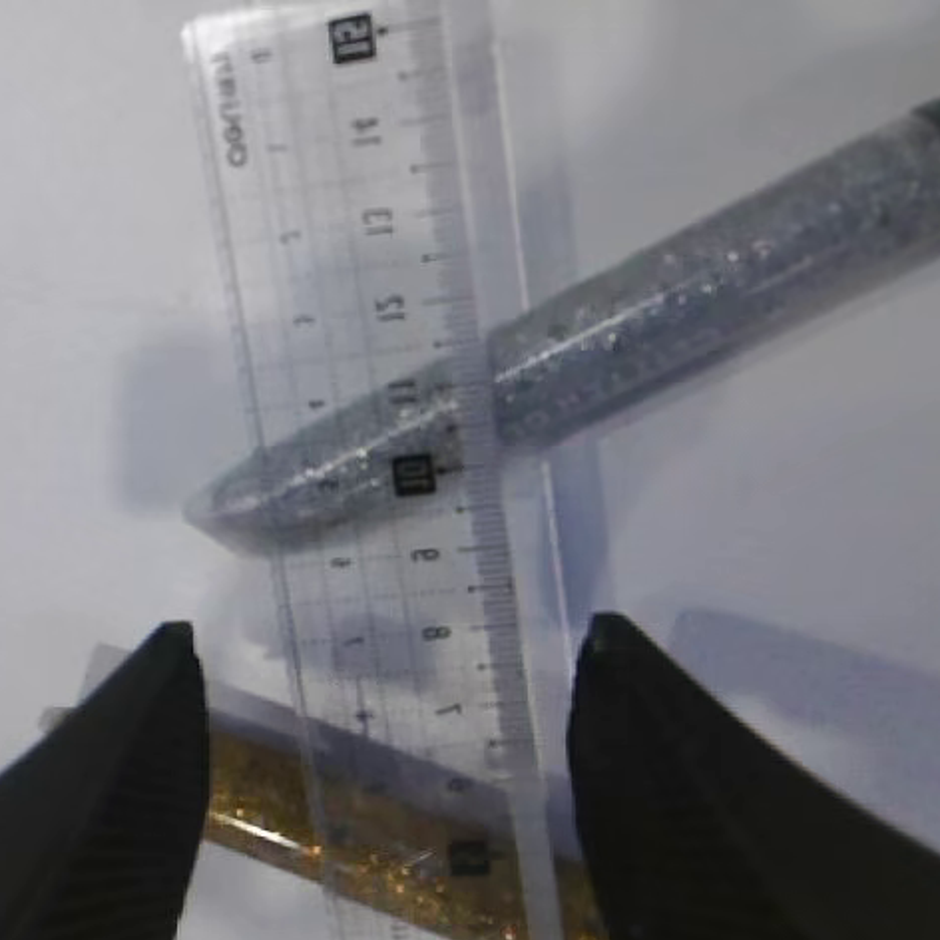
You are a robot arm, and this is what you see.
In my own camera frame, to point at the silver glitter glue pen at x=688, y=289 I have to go up.
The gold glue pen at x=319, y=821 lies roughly 28 millimetres from the fingertips.
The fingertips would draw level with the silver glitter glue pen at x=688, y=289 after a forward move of 6 millimetres.
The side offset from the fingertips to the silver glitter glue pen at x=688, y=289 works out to 34 millimetres to the right.
